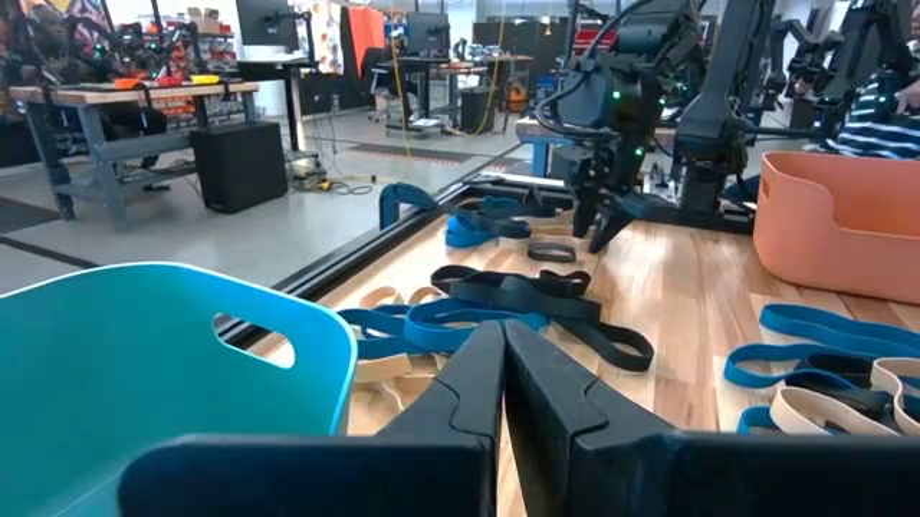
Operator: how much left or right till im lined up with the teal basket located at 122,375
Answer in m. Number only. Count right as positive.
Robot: -0.206
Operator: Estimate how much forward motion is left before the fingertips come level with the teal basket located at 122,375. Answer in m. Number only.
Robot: 0.130
